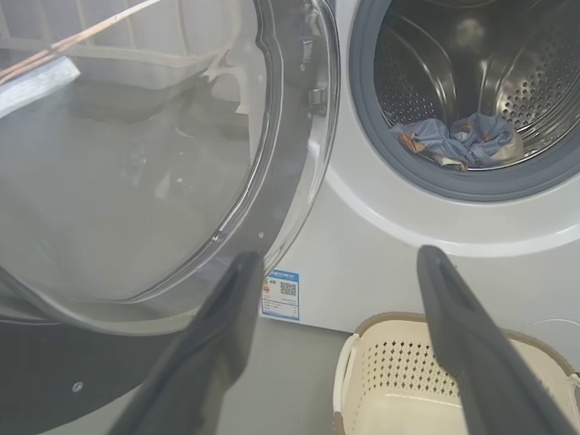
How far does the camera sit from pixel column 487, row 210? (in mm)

492

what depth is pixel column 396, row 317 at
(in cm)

54

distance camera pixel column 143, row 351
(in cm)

34

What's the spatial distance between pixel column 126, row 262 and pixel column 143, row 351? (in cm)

9

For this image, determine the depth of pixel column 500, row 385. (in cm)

6

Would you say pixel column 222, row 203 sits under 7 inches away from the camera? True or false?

false

